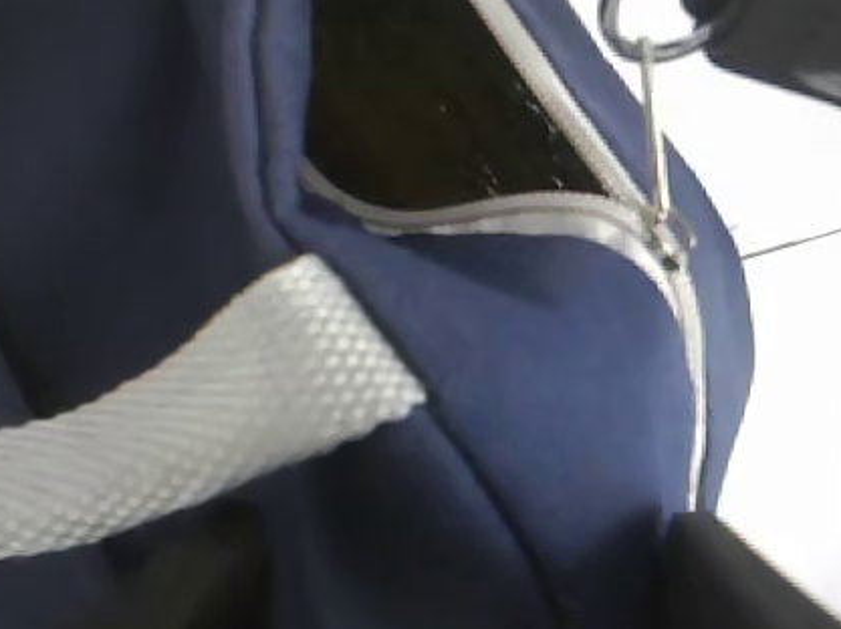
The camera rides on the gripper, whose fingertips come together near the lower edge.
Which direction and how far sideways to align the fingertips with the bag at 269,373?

Maybe 2.3 cm to the left.

